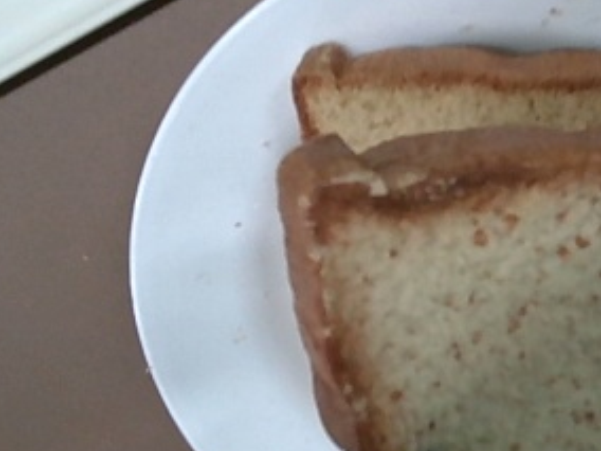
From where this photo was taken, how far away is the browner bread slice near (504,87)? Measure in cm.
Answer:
21.0 cm.
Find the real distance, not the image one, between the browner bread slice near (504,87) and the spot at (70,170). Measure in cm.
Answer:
15.3 cm.
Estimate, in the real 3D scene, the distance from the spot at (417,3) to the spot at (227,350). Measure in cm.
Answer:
12.9 cm.
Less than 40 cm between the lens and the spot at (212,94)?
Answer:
Yes.
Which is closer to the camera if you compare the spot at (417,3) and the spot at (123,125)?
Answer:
The spot at (417,3).
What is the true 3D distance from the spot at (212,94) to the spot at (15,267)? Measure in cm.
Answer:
11.4 cm.
